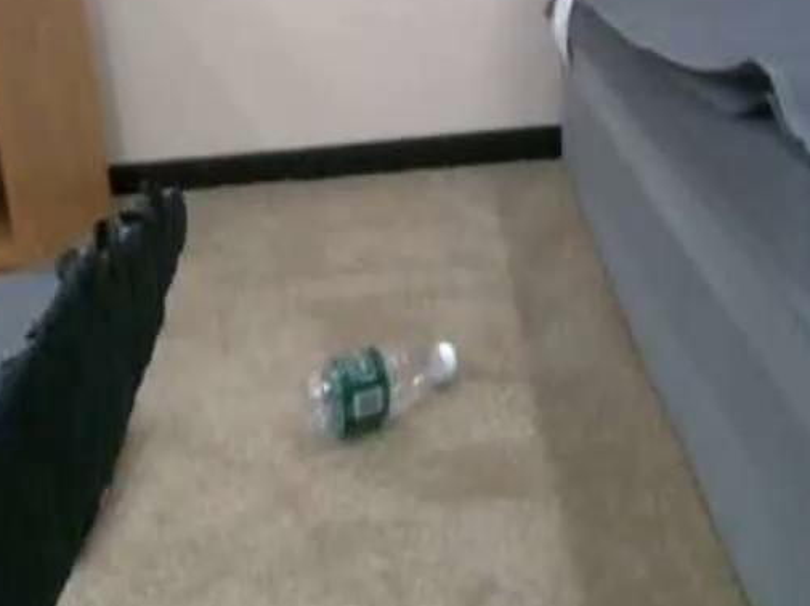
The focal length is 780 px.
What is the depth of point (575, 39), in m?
1.060
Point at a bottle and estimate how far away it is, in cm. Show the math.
Pixel: (368, 385)
Edges: (312, 408), (458, 360)
Size in pixels = √((458 − 312)² + (408 − 360)²) = 154 px
Actual size ≈ 17.6 cm
Depth = focal length × actual size ÷ size in pixels = 780 × 17.6 ÷ 154 = 89.1 cm
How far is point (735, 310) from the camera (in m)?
0.564
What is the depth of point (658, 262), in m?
0.771
